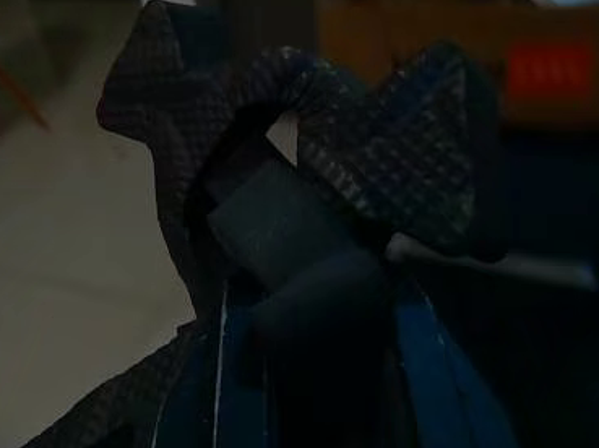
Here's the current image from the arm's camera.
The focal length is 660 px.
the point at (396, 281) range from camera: 8.6 cm
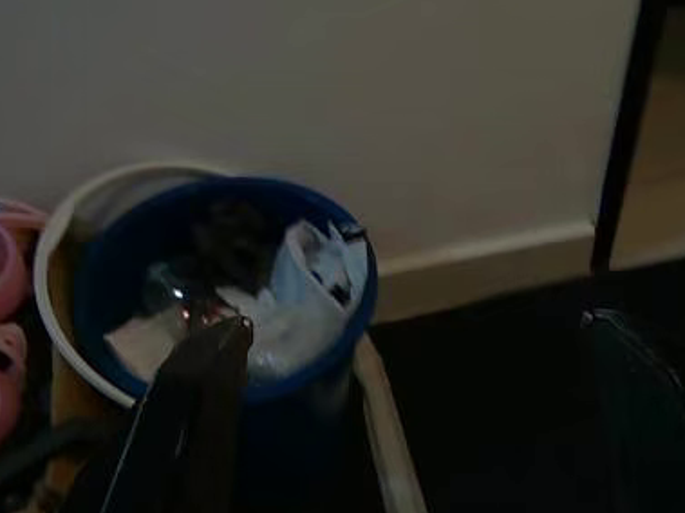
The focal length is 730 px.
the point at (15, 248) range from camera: 67.0 cm
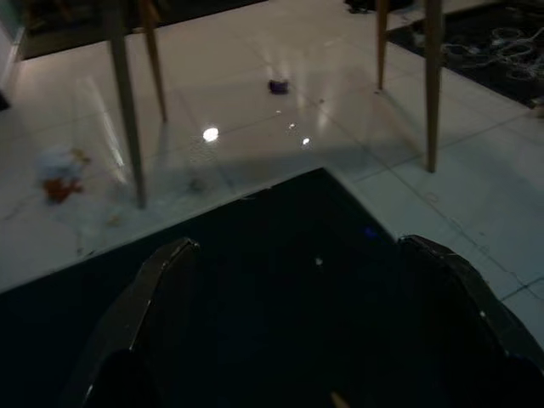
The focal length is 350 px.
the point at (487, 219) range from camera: 101.6 cm
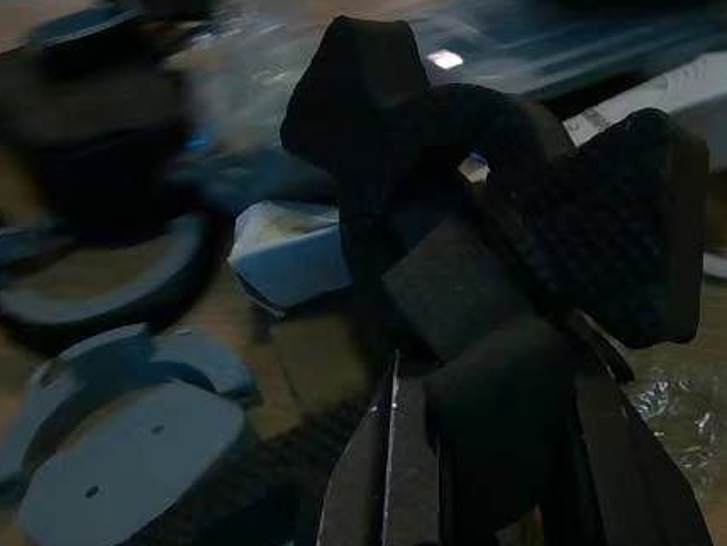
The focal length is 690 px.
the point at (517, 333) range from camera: 9.0 cm
